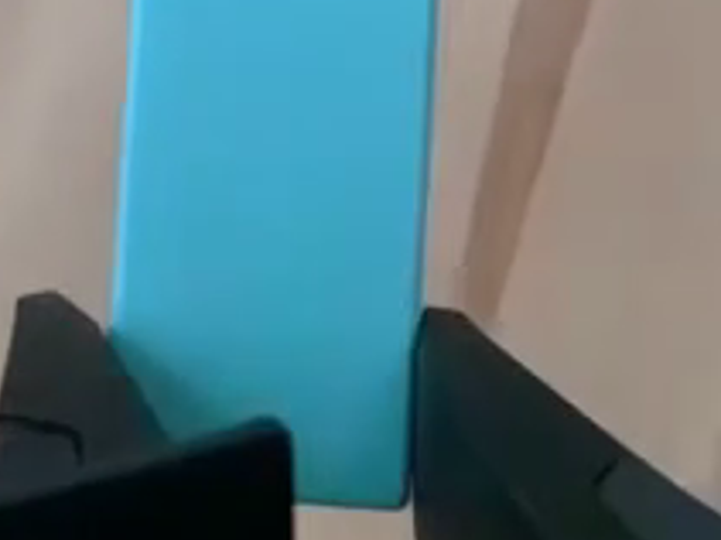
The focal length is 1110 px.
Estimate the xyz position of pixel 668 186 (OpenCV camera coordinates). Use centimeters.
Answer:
(5.4, -1.5, 19.9)

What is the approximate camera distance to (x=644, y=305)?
7.76 inches

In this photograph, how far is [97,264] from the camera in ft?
0.618

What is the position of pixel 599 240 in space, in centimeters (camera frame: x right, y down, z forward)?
(4.2, -0.5, 19.7)

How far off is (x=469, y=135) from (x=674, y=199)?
38 millimetres

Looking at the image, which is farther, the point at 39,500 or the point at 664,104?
the point at 664,104

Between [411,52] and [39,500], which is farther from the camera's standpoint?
[411,52]

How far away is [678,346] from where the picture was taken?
0.197m

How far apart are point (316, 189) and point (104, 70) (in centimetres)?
10.8

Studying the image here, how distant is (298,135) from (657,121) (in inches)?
4.76

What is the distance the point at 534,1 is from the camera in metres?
0.199

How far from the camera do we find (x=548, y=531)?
68 millimetres

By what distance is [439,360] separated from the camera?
9.1 cm

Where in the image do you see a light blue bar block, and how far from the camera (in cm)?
(281, 141), 9.5 cm

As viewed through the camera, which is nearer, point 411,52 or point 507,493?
point 507,493

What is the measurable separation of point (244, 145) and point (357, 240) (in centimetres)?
1.3

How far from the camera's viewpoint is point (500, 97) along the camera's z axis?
0.648ft

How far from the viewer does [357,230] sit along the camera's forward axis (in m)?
0.096
